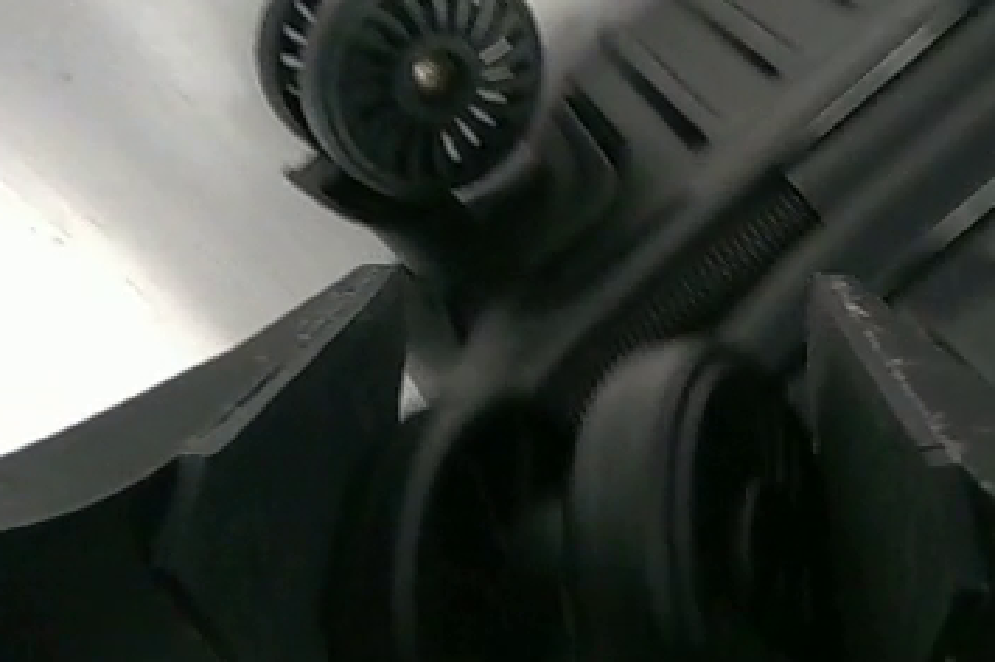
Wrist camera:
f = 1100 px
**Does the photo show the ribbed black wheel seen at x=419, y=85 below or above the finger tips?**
In the photo, the ribbed black wheel seen at x=419, y=85 is above the finger tips.

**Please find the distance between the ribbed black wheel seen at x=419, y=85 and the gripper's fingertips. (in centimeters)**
Estimated at 9.0 cm.

